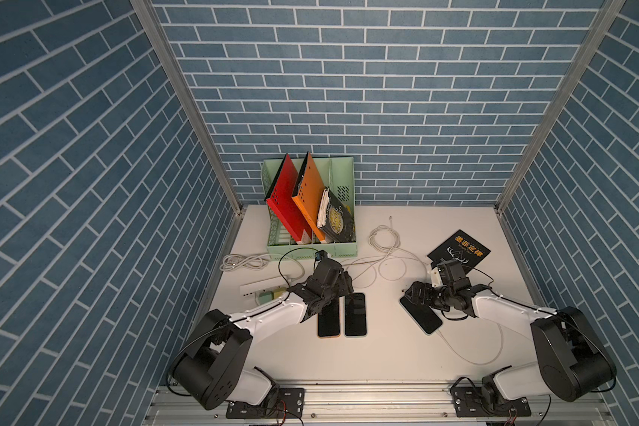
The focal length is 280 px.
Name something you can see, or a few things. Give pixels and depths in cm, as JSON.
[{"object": "red folder", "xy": [280, 198], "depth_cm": 86.6}, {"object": "grey power strip cord", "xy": [256, 260], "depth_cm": 99.3}, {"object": "orange folder", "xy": [309, 185], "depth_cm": 89.7}, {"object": "black book in organizer", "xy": [335, 222], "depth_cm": 99.5}]
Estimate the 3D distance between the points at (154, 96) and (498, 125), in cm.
107.9
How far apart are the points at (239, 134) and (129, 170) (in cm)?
39.9
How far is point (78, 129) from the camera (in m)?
0.547
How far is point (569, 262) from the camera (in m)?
0.872
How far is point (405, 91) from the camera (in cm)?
88.1
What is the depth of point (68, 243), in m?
0.532
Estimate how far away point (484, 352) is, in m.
0.848
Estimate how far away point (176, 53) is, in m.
0.799
